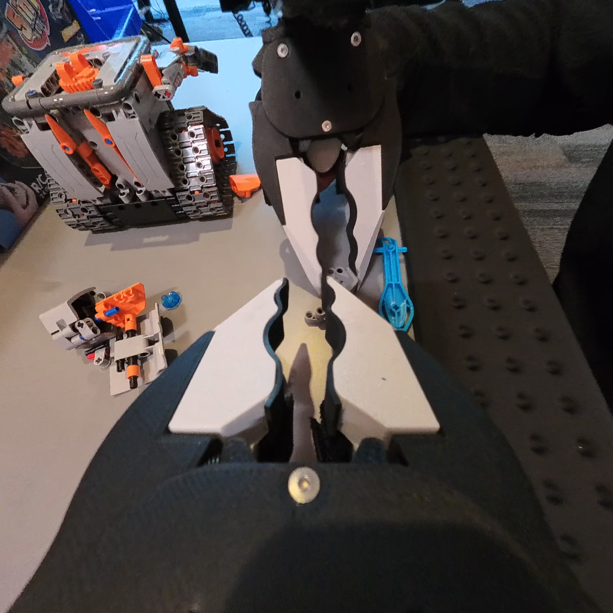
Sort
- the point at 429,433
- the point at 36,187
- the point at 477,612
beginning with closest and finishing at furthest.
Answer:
the point at 477,612 → the point at 429,433 → the point at 36,187

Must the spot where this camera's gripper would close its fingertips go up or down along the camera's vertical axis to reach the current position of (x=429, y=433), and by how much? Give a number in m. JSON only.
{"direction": "down", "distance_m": 0.046}

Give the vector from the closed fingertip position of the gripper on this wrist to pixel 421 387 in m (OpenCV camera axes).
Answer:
(0.032, 0.038, -0.079)

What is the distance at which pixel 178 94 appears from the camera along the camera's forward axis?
0.408 m

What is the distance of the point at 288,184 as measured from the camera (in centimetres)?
17.0

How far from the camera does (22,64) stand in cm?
27.5

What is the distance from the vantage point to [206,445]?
5.9 cm

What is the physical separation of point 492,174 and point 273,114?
0.704ft

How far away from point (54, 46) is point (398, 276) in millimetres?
482

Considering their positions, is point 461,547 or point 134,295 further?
point 134,295

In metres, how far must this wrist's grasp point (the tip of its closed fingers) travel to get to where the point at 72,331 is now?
0.174

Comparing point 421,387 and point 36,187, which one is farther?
point 36,187

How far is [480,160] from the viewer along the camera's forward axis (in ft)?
0.826

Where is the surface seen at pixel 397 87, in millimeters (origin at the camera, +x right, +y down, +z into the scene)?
(83, -199, 234)

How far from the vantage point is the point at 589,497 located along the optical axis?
0.128 m

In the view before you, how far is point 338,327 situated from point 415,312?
123 millimetres

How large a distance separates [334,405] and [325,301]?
0.060 meters

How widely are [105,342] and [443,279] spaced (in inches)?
10.66

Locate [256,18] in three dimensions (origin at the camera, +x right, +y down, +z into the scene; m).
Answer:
(-0.398, -2.292, 2.048)

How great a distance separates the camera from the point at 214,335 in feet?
0.302

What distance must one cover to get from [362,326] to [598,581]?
0.160 meters

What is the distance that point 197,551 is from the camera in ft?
0.135

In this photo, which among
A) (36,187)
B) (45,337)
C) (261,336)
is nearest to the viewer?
(261,336)

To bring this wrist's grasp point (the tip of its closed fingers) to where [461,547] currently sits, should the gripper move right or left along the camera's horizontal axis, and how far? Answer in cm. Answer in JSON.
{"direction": "right", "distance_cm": 2.5}

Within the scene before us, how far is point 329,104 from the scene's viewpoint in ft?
0.497

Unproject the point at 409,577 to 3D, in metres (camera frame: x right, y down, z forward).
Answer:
(0.016, 0.041, 0.039)

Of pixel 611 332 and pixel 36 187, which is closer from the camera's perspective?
pixel 611 332
